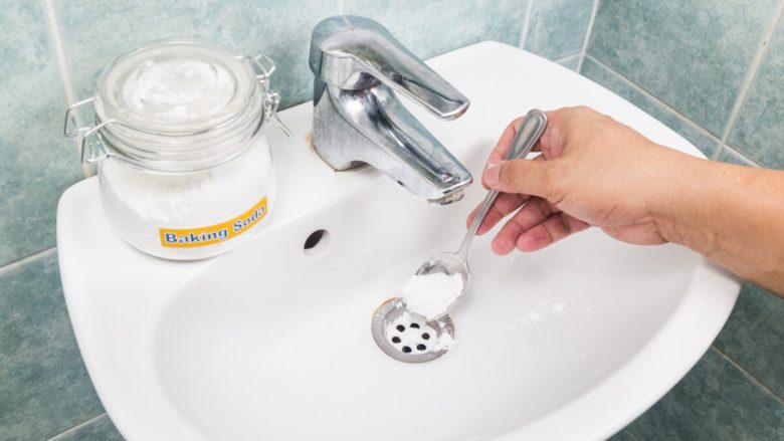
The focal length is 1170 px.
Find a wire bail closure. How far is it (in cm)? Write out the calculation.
Pixel: (99, 147)
Edge pixels: (66, 137), (275, 92)
Span in the image = sqrt((275 - 66)^2 + (137 - 92)^2) = 214 px
Actual span: about 13.6 cm
Distance from the camera = focal length * actual span / span in the image = 1170 * 13.6 / 214 = 74.4 cm
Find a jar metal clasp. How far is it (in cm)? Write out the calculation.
Pixel: (270, 97)
Edge pixels: (258, 54), (286, 136)
Span in the image = sqrt((286 - 258)^2 + (136 - 54)^2) = 87 px
Actual span: about 5.5 cm
Distance from the camera = focal length * actual span / span in the image = 1170 * 5.5 / 87 = 74.0 cm
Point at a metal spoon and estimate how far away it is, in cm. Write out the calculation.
Pixel: (460, 255)
Edge pixels: (428, 317), (541, 111)
Span in the image = sqrt((541 - 428)^2 + (317 - 111)^2) = 235 px
Actual span: about 16.2 cm
Distance from the camera = focal length * actual span / span in the image = 1170 * 16.2 / 235 = 80.7 cm
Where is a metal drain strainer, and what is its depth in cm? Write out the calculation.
Pixel: (410, 334)
Edge pixels: (372, 321), (449, 345)
Span in the image = sqrt((449 - 372)^2 + (345 - 321)^2) = 81 px
Actual span: about 5.8 cm
Distance from the camera = focal length * actual span / span in the image = 1170 * 5.8 / 81 = 83.8 cm
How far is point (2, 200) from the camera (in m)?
0.75
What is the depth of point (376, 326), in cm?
83.6
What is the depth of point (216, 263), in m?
0.73
